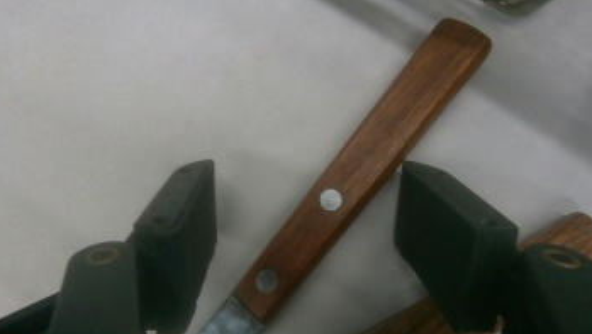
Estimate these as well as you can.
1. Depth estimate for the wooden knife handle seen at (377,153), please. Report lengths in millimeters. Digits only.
100
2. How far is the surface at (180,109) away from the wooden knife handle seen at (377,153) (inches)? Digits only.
2.4
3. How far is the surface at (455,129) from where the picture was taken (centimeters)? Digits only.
11.2
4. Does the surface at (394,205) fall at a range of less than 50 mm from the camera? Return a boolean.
false
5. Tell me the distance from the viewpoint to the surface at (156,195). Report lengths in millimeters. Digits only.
74
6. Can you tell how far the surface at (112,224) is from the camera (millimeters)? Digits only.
111
